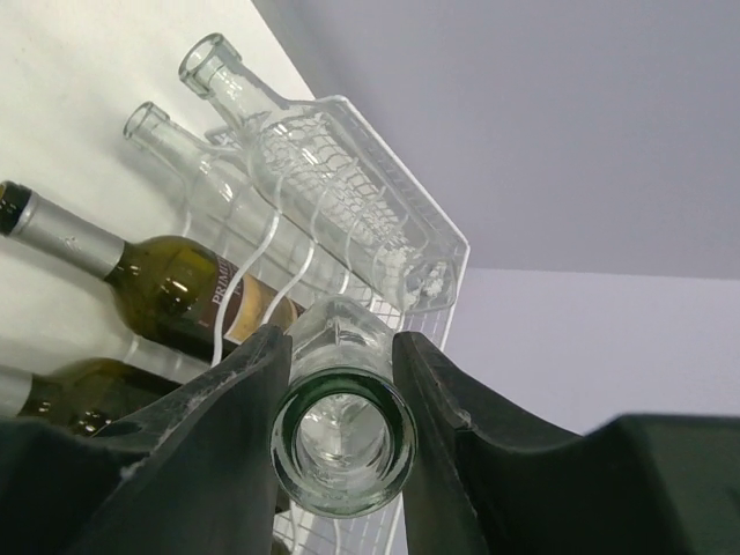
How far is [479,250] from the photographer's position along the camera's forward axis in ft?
2.188

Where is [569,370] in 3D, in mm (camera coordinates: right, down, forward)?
(218, 102, 555)

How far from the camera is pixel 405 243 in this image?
38.0cm

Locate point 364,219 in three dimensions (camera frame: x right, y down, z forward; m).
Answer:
(-0.004, -0.040, 0.342)

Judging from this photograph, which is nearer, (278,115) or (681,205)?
(278,115)

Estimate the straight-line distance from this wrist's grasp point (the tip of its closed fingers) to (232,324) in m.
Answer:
0.197

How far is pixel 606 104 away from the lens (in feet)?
1.420

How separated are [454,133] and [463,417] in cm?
48.4

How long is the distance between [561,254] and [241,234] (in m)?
0.398

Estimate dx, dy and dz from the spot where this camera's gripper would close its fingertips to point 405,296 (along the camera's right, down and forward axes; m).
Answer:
(0.036, -0.003, 0.249)

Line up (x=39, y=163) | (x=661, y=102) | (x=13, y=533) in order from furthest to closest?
(x=661, y=102) > (x=39, y=163) > (x=13, y=533)

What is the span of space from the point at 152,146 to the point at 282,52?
19.8cm

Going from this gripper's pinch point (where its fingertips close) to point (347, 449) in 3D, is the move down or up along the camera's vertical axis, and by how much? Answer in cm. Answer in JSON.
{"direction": "down", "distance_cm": 1.8}

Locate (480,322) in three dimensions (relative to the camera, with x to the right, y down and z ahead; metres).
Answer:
(0.141, 0.057, 0.646)

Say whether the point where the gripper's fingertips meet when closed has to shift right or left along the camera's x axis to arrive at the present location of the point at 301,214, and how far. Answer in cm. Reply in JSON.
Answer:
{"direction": "left", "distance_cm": 3.5}

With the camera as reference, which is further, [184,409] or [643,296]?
[643,296]

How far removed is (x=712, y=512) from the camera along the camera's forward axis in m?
0.031

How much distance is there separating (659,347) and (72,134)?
0.562 meters

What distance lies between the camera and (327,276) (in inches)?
13.93

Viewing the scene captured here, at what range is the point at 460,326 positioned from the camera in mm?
656

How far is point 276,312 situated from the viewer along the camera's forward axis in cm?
34.1

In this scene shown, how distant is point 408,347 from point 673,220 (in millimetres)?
483

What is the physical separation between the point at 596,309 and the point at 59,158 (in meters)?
0.547

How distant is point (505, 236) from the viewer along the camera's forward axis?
62.6cm

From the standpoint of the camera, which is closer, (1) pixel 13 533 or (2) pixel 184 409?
(1) pixel 13 533

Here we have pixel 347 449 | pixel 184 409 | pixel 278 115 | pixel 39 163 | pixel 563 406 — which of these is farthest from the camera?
pixel 563 406

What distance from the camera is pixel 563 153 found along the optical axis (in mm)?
492
